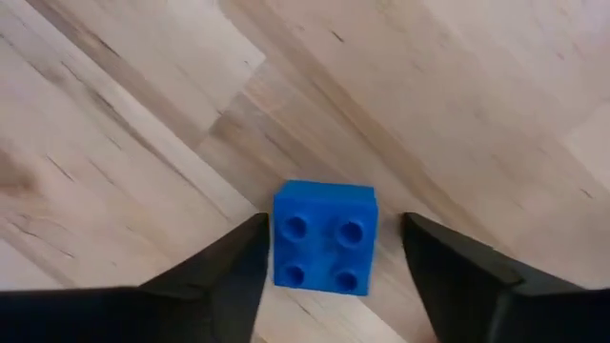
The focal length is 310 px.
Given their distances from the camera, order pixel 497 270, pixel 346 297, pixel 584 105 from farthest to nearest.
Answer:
pixel 346 297, pixel 584 105, pixel 497 270

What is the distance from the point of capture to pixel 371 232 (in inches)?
3.69

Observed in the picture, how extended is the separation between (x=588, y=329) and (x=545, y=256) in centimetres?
7.6

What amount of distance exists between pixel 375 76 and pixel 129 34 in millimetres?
86

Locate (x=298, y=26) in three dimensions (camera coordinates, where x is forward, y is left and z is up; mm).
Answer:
(99, 4, 47)

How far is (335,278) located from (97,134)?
0.103m

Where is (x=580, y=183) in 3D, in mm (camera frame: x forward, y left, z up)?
(99, -87, -4)

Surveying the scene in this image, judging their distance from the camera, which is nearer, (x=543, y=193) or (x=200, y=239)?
(x=543, y=193)

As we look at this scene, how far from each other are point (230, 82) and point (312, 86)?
2.8cm

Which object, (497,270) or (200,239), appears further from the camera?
(200,239)

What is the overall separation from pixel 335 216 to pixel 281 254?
0.071ft

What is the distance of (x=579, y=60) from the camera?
91 millimetres

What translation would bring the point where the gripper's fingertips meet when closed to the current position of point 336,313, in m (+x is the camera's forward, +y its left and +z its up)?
(0.013, 0.000, -0.037)

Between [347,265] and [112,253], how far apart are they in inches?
3.96

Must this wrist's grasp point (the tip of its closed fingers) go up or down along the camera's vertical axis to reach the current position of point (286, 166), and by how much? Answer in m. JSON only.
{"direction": "up", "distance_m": 0.021}

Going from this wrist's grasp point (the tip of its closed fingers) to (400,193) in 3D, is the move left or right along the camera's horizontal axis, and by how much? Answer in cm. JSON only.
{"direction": "right", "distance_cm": 2.1}

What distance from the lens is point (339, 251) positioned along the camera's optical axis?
96 millimetres

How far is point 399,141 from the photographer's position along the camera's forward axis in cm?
10.4

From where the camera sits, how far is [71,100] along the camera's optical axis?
0.116 meters

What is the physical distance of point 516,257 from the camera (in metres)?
0.108

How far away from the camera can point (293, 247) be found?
9.8 centimetres

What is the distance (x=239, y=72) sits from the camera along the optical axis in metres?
0.105

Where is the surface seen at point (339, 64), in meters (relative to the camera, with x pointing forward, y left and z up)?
(0.100, -0.009, 0.035)

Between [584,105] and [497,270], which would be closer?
[497,270]

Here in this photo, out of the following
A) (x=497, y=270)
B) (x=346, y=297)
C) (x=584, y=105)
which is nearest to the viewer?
(x=497, y=270)

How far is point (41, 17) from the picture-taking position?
0.110m

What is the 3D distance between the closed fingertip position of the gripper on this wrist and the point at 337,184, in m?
0.014
